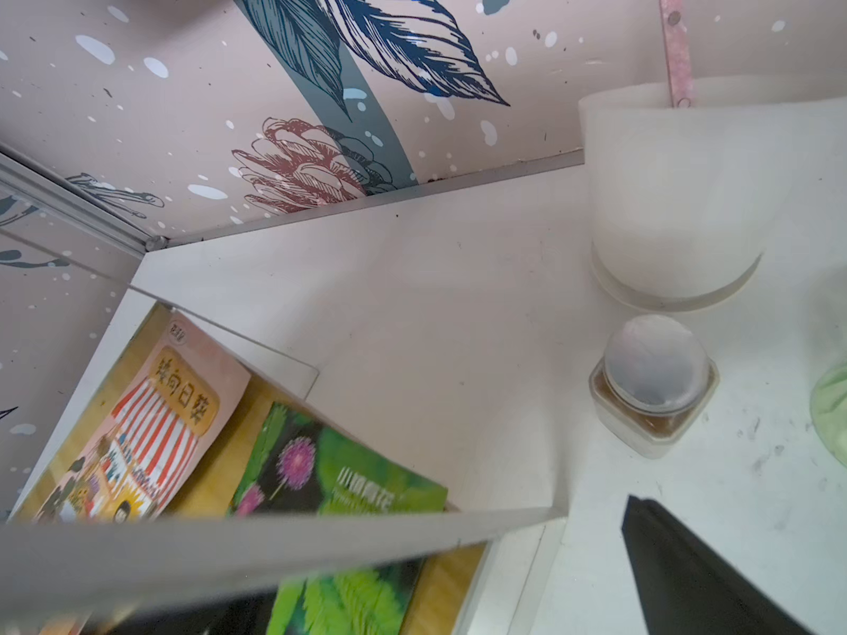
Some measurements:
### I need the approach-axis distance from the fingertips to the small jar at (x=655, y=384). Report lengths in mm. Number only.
67

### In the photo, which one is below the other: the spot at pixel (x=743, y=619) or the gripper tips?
the spot at pixel (x=743, y=619)

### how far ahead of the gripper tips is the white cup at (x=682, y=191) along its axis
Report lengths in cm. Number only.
11.0

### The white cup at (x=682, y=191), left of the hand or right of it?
right

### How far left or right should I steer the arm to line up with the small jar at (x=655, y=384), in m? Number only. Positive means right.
0.088

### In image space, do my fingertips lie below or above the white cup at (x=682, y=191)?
below

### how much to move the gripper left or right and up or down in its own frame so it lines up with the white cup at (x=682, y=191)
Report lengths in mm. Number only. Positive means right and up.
(104, 61)

